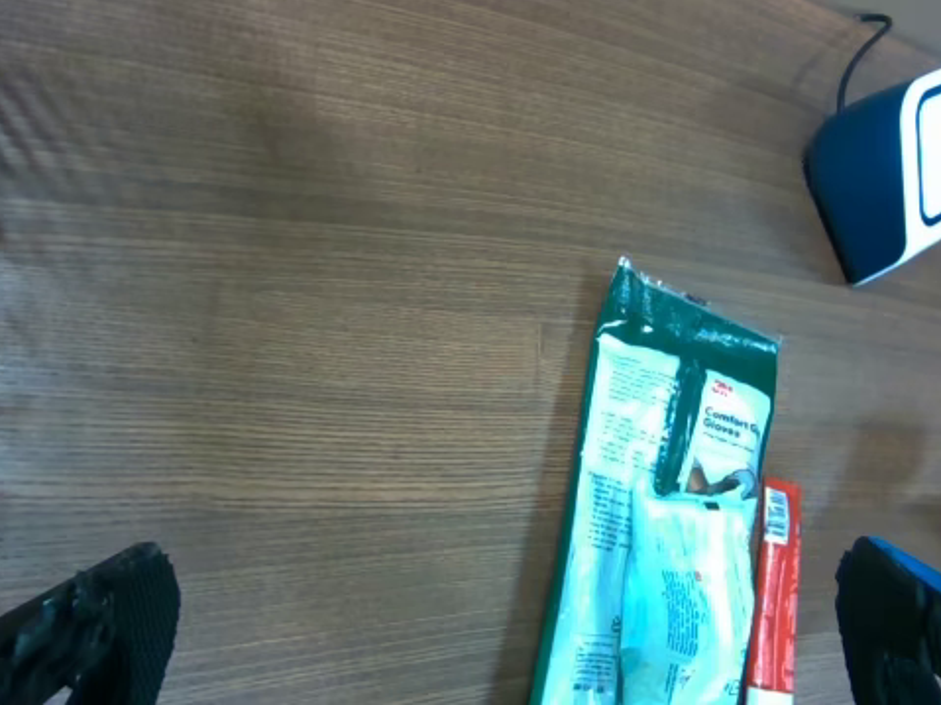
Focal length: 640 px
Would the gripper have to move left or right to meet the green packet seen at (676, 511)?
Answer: Right, judging by the image.
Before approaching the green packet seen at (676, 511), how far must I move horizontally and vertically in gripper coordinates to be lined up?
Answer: Go 84 millimetres to the right and 141 millimetres down.
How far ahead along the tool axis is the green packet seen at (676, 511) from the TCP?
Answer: Roughly 183 millimetres ahead of the tips.
